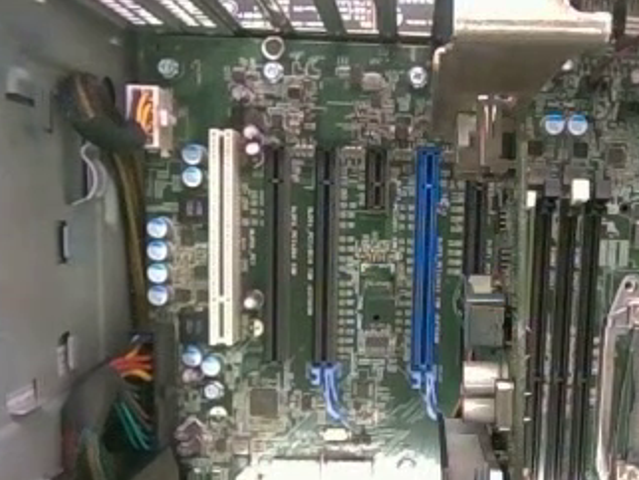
**Out of pixel <205, 391> and pixel <50, 280>, which is closer in?**
pixel <50, 280>

**Which is more close to camera, pixel <324, 397> or pixel <16, 304>?**
pixel <16, 304>

**Estimate how far from the lens pixel <127, 346> is. I need it in mm.**
310

**Distance of pixel <169, 413> from the lens? I need it in mm.**
326

